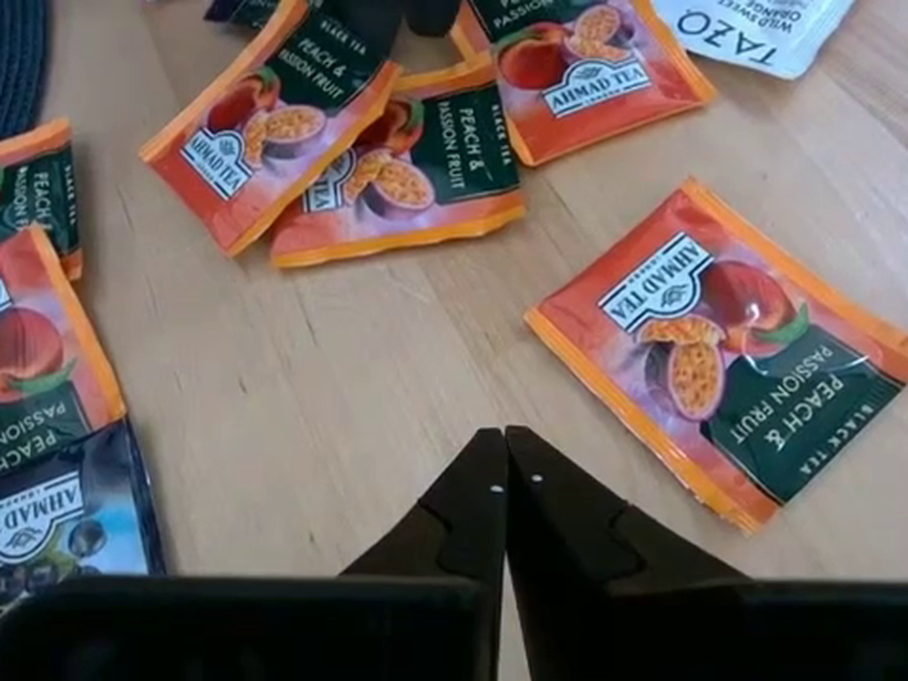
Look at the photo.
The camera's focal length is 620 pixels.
The span of the packet @ [733, 358] from edge to edge is 7.4 cm.
Along the camera's viewing axis, the packet @ [733, 358] is 15.2 cm out.
